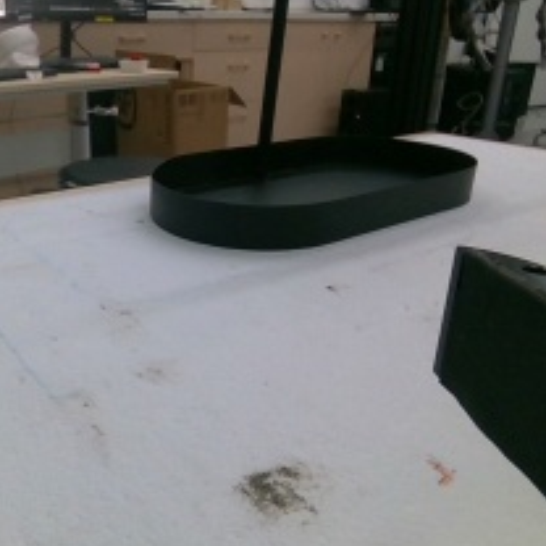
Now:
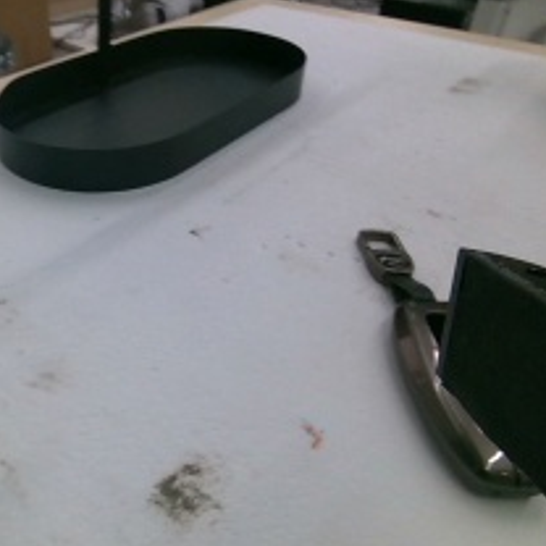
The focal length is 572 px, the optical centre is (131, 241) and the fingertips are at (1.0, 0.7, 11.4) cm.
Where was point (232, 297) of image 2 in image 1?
[363, 342]
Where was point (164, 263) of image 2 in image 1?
[293, 307]
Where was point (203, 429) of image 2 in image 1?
[309, 441]
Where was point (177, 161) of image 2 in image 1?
[322, 232]
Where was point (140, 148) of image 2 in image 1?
[284, 209]
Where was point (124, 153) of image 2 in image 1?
[268, 212]
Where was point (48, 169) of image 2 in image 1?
[193, 223]
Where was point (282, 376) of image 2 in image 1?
[410, 414]
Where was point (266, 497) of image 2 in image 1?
[372, 514]
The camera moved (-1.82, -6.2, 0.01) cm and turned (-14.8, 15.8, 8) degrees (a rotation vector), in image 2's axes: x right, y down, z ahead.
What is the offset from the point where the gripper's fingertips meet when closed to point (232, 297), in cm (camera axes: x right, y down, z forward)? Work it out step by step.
In image 1: (363, 342)
Lens distortion: small
Corrected for the turn = (363, 342) rotated by (14.8, -15.8, -8) degrees = (194, 171)
Disparity in y = 171 - 297 = -126 px
Pixels from centre = 171 - 241 = -70 px
Depth = (focal length * move down - pixels from centre * move ahead) / disparity = (572 * (-6.2) - (-70) * 0.01) / (-126) = (-3546.4 - (-0.7)) / (-126) = -3545.7 / (-126) = 28.1 cm
Right of the camera = (x - centre x) * depth / focal length = (232 - 131) * 28.1 / 572 = 5.0 cm
Down from the camera = (y - centre y) * depth / focal length = (297 - 241) * 28.1 / 572 = 2.8 cm
Offset = (right, down, depth) - fingertips = (5.0, 2.8, 28.1) - (1.0, 0.7, 11.4) = (4.0, 2.1, 16.7) cm
Between the fingers? no
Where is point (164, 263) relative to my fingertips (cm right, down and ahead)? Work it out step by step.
In image 1: (293, 307)
Lens distortion: small
Corrected for the turn = (293, 307) rotated by (14.8, -15.8, -8) degrees = (128, 147)
Disparity in y = 147 - 263 = -116 px
Pixels from centre = 147 - 241 = -94 px
Depth = (focal length * move down - pixels from centre * move ahead) / disparity = (572 * (-6.2) - (-94) * 0.01) / (-116) = (-3546.4 - (-0.94)) / (-116) = -3545.46 / (-116) = 30.6 cm
Right of the camera = (x - centre x) * depth / focal length = (164 - 131) * 30.6 / 572 = 1.8 cm
Down from the camera = (y - centre y) * depth / focal length = (263 - 241) * 30.6 / 572 = 1.2 cm
Offset = (right, down, depth) - fingertips = (1.8, 1.2, 30.6) - (1.0, 0.7, 11.4) = (0.8, 0.5, 19.2) cm
Between the fingers? no
